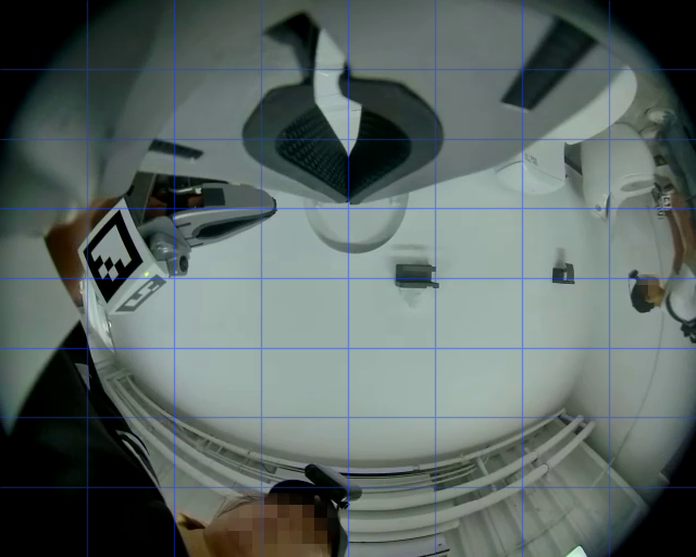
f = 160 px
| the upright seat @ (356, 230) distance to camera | 0.566 m |
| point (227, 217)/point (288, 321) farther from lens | Point (288, 321) |
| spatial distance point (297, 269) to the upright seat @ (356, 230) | 0.380 m |
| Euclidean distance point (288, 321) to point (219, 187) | 0.785 m |
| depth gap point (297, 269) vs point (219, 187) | 0.667 m |
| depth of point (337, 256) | 0.769 m |
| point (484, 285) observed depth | 0.736 m |
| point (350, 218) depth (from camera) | 0.558 m |
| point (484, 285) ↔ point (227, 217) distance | 1.039 m |
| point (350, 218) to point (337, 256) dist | 0.244 m |
